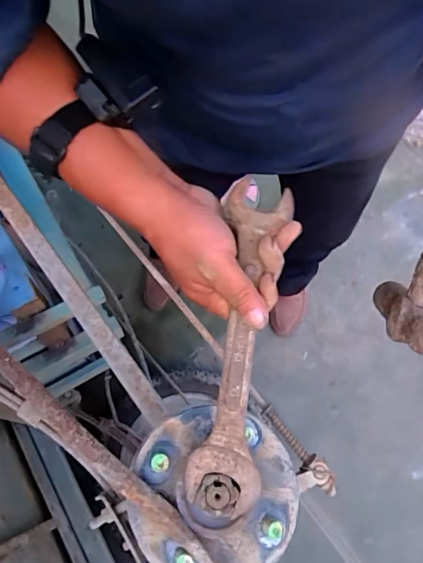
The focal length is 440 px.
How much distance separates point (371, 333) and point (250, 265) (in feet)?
3.14

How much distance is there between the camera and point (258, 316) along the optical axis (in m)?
0.33

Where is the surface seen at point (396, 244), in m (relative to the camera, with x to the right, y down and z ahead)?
(0.519, -0.105, 1.227)

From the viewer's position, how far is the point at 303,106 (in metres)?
0.34

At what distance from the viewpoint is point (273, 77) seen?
0.30 m

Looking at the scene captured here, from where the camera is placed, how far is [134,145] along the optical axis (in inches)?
13.39

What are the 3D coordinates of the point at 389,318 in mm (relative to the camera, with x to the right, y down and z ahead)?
(176, 36, 431)

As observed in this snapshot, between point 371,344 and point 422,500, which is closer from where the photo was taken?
point 422,500

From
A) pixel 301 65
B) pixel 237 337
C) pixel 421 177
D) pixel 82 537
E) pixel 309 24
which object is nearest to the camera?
pixel 309 24

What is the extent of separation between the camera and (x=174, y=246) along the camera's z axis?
32.5cm

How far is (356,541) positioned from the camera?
103.9cm

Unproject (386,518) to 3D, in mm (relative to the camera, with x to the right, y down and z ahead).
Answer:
(419, 568, 1045)

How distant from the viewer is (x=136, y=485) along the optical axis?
336 mm

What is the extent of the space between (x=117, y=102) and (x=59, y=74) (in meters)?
0.05

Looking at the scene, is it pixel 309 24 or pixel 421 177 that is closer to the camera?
pixel 309 24

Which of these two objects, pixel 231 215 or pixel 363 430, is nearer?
pixel 231 215

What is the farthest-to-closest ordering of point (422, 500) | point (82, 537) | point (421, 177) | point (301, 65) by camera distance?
point (421, 177), point (422, 500), point (82, 537), point (301, 65)

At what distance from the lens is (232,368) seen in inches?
13.39

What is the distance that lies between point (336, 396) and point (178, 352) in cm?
44.0

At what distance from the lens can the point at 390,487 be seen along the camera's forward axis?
1071mm

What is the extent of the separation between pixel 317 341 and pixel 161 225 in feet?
3.13

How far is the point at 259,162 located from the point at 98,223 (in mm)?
744

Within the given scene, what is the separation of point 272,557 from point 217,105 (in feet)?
1.19
